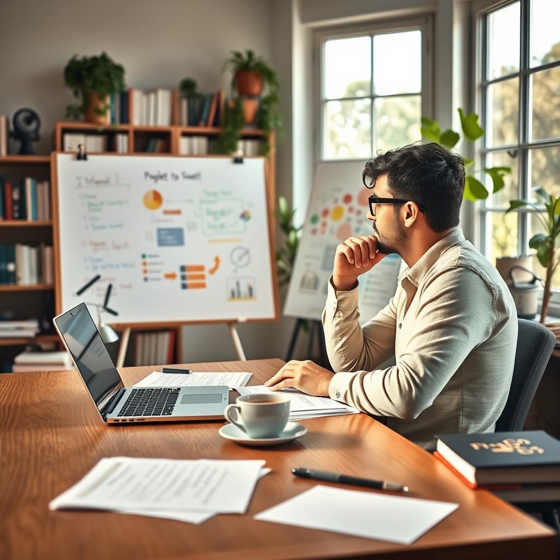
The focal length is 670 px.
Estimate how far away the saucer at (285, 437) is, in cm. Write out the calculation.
Edges: (219, 435), (307, 432)
Real span ~ 15.9 cm
Span in pixels = sqrt((307 - 219)**2 + (435 - 432)**2) = 88 px
Depth = focal length * real span / span in pixels = 670 * 15.9 / 88 = 121.1 cm
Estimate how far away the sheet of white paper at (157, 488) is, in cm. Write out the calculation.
Edges: (53, 499), (249, 503)
Real span ~ 28.8 cm
Span in pixels = sqrt((249 - 53)**2 + (503 - 499)**2) = 196 px
Depth = focal length * real span / span in pixels = 670 * 28.8 / 196 = 98.4 cm
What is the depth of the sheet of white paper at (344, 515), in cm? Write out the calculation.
Edges: (255, 518), (457, 506)
Real span ~ 27.1 cm
Span in pixels = sqrt((457 - 255)**2 + (518 - 506)**2) = 202 px
Depth = focal length * real span / span in pixels = 670 * 27.1 / 202 = 89.9 cm
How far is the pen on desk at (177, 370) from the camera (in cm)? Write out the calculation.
Edges: (161, 370), (190, 371)
Real span ~ 8.0 cm
Span in pixels = sqrt((190 - 161)**2 + (371 - 370)**2) = 29 px
Depth = focal length * real span / span in pixels = 670 * 8.0 / 29 = 184.8 cm
